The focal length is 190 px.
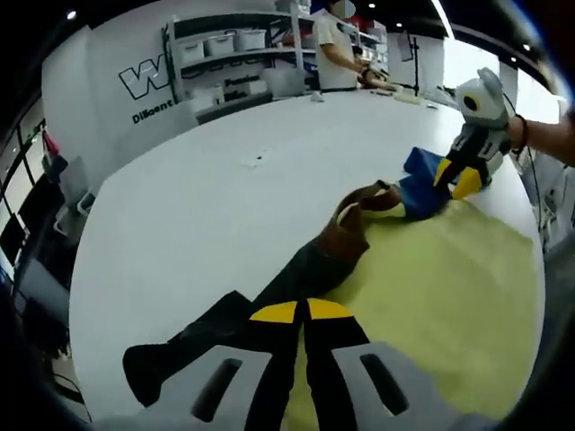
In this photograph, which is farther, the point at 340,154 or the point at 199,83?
the point at 199,83

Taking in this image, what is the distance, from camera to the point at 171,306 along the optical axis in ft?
0.483

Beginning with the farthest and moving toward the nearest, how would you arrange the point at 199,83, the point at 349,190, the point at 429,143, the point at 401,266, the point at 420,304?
the point at 199,83
the point at 429,143
the point at 349,190
the point at 401,266
the point at 420,304

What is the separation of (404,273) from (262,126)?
0.546 meters

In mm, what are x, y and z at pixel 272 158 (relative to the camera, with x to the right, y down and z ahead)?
(-36, -108, 348)

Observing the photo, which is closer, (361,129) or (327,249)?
(327,249)

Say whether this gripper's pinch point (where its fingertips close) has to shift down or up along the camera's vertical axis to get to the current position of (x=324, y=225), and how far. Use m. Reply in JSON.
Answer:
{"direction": "up", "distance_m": 0.039}

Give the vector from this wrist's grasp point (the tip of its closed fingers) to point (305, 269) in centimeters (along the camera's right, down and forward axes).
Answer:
(1.2, -1.2, 0.6)

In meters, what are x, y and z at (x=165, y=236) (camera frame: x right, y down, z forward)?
(-0.174, 0.029, 0.221)

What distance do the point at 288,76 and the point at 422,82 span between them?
1.555 meters

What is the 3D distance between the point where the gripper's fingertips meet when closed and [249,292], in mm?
53

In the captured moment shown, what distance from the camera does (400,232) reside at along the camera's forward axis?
0.182m

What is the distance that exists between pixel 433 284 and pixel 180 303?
244 mm

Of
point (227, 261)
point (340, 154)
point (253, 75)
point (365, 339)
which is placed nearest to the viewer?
point (365, 339)

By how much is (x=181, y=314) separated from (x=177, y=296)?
2.2 centimetres

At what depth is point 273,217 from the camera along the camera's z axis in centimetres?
22.8

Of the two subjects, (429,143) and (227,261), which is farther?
(429,143)

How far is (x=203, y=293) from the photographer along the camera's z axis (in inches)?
6.28

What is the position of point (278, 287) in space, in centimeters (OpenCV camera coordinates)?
(-0.9, 5.3, 13.3)

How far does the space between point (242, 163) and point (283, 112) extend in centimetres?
44.1

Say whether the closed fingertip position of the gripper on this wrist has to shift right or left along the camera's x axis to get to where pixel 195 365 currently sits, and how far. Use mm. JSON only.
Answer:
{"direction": "left", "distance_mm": 31}

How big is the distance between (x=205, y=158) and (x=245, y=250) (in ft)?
1.020

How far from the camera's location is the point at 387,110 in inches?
25.25

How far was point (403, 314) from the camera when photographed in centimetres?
12.0

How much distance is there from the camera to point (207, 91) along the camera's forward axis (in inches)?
60.33

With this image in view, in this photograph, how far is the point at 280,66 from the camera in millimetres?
2281

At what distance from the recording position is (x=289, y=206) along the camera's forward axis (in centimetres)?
24.0
